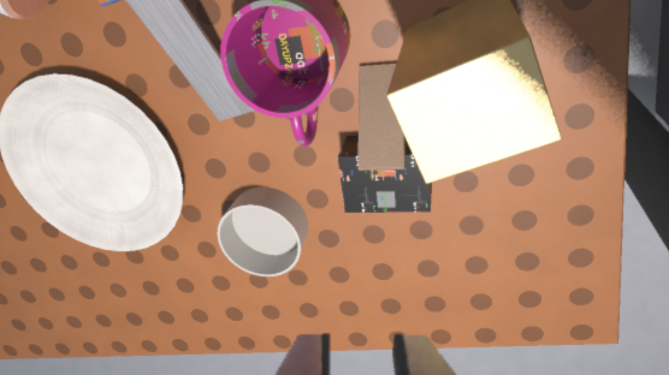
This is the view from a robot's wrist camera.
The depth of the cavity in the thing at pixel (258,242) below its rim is 4 cm.
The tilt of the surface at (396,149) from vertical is 53 deg.
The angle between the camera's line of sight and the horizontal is 59 deg.
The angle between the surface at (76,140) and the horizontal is 0 deg.
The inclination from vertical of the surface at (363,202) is 90 deg.
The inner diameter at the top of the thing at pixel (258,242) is 9 cm.
